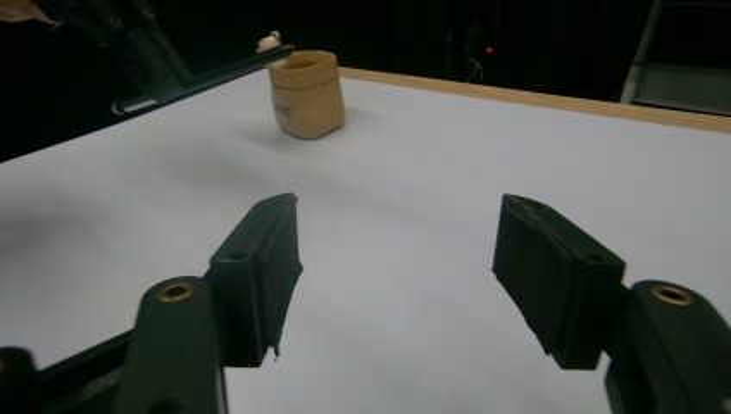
**Question:** width of the tan pot?
(A) 251 mm
(B) 75 mm
(C) 137 mm
**Answer:** B

**Question:** How far into the scene is the tan pot, counting from the camera?
(A) 387 mm
(B) 831 mm
(C) 180 mm
(D) 84 mm
**Answer:** A

